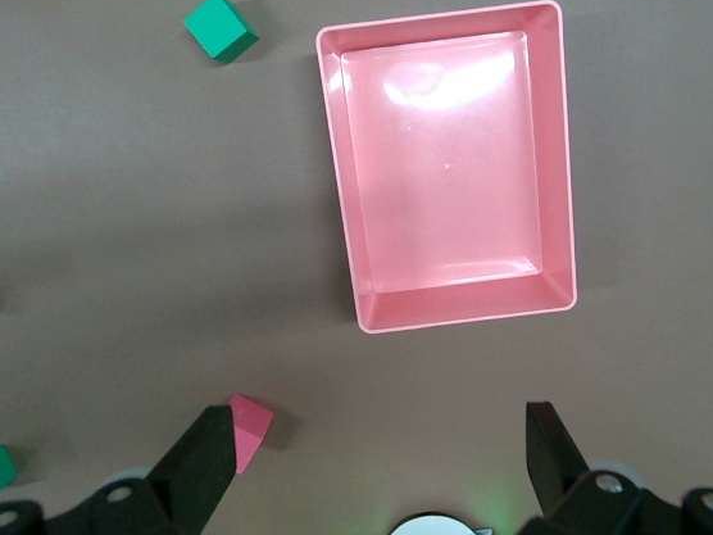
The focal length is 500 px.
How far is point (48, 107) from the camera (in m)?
0.583
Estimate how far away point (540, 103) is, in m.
0.563
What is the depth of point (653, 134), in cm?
60.1
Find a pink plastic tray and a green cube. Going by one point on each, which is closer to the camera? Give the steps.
Pink plastic tray: pixel (445, 104), depth ~ 59.1 cm
Green cube: pixel (221, 28), depth ~ 52.3 cm
Compare the depths: 52.3 < 59.1
Closer to the camera: green cube
